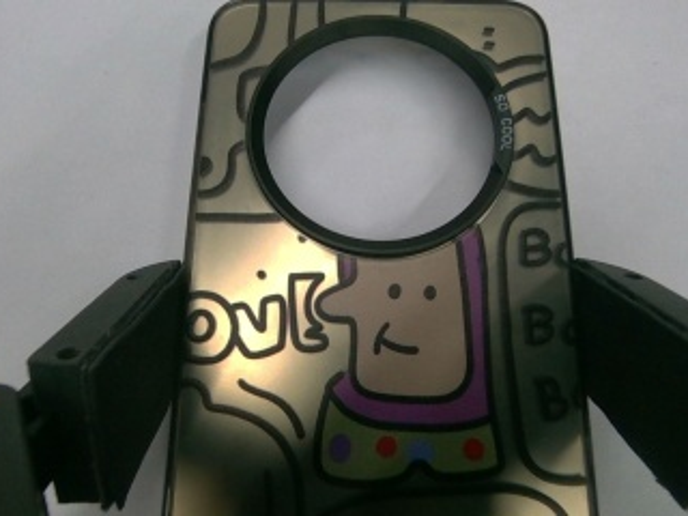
the point at column 637, row 218 depth estimate ... 11 centimetres
true distance the point at column 26, row 48 to the point at column 637, row 218 ... 16 centimetres
the point at column 327, row 353 distance to camera ... 8 centimetres
the point at column 26, row 48 observed depth ... 12 centimetres
estimated depth of the point at column 282, row 345 ... 8 centimetres
the point at column 663, row 422 z distance from camera ... 7 centimetres
the point at column 441, row 291 depth from viewpoint ... 9 centimetres
the point at column 263, row 80 distance from viewpoint ... 9 centimetres
